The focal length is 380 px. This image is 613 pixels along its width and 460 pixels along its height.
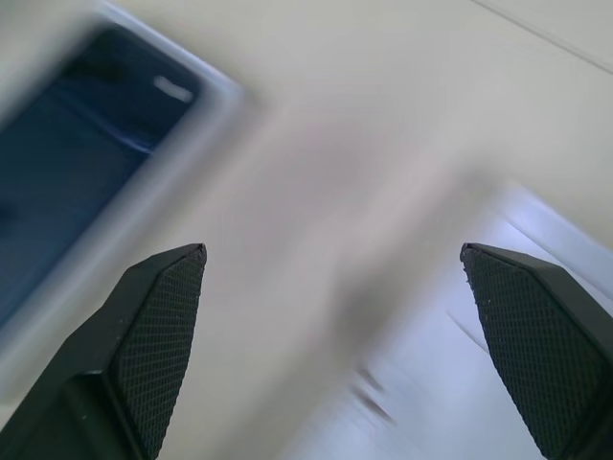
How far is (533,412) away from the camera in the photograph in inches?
2.81

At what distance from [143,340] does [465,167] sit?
15.0 cm

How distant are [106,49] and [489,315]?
20.5cm

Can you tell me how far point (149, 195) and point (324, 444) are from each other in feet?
0.41

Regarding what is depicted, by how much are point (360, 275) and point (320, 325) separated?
27 millimetres

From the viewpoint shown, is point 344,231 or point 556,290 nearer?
point 556,290

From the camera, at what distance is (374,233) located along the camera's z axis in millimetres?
165

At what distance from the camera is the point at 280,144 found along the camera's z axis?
179 mm

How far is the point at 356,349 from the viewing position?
15.0 cm

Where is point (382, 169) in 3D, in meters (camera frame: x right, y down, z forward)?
(0.037, -0.028, 0.172)

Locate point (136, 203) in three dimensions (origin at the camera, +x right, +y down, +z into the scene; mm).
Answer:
(-74, -12, 168)

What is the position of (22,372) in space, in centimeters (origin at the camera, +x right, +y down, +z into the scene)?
(-11.5, 5.9, 15.4)

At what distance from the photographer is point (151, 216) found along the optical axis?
0.17 metres

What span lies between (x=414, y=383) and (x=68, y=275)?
14.8cm

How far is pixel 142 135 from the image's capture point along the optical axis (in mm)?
173

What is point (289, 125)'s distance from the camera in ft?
0.59

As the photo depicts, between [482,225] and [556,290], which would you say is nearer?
[556,290]

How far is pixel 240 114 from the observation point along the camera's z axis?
0.596 feet

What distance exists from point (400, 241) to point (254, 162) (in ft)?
0.25

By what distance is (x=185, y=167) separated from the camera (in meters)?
0.17

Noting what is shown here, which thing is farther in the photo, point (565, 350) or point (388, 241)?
point (388, 241)
